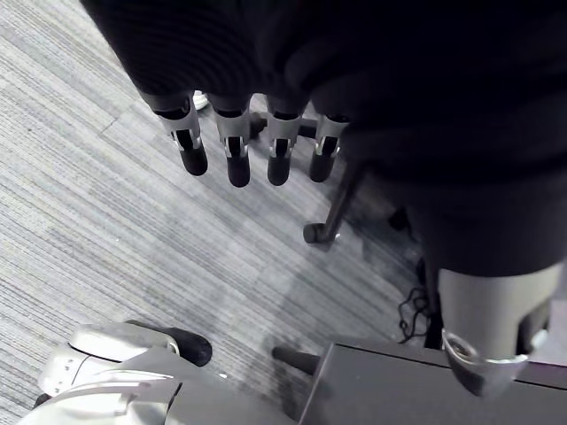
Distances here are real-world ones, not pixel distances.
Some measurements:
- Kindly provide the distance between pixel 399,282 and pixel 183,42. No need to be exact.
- 0.86 metres.
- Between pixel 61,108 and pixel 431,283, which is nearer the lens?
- Pixel 431,283.
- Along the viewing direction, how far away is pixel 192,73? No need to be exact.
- 0.08 metres.
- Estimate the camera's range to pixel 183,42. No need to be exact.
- 0.07 metres.
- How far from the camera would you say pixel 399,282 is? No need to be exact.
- 0.81 metres.
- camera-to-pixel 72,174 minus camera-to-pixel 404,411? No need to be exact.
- 0.26 metres.
